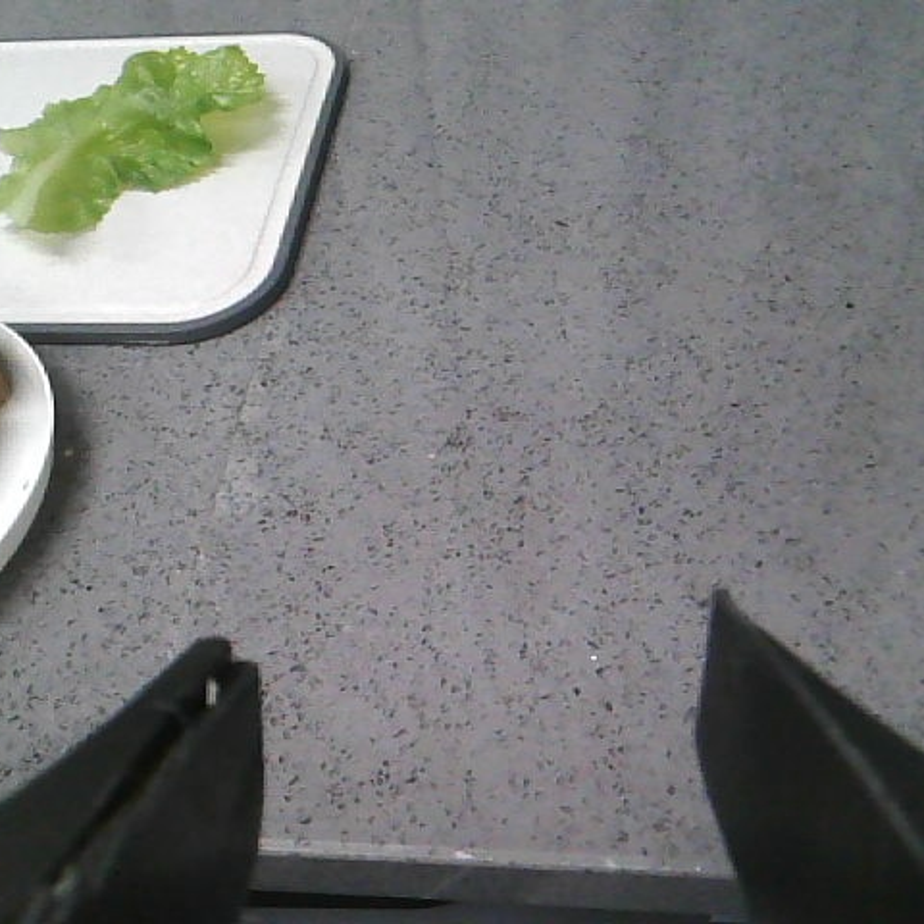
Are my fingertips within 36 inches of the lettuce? Yep
